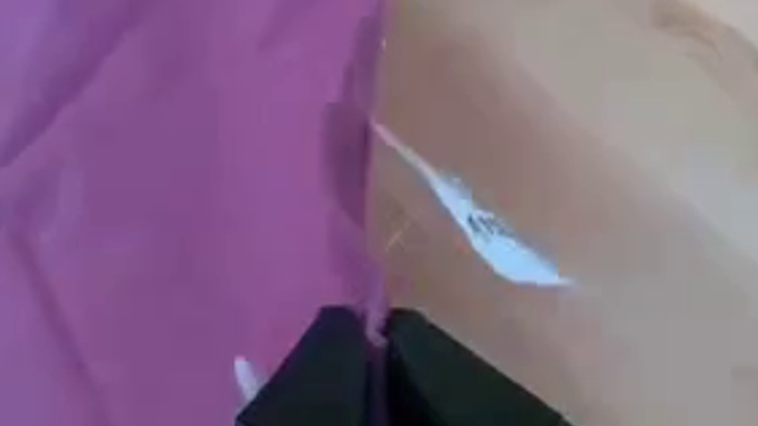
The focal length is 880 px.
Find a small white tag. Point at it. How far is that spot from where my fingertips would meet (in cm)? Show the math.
Where the fingertips would meet: pixel (380, 350), depth ≈ 10.9 cm
Small white tag: pixel (511, 257), depth ≈ 25.2 cm
Forward = object depth - fingertip depth = 25.2 - 10.9 = 14.3 cm
Right of the fingertips ≈ 5.2 cm
Down from the fingertips ≈ -0.2 cm
Distance = √(forward² + right² + down²) = √(14.3² + 5.2² + (-0.2)²) = 15.2 cm
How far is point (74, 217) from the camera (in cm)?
31.9
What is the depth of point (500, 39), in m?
0.27
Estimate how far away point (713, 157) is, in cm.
23.5
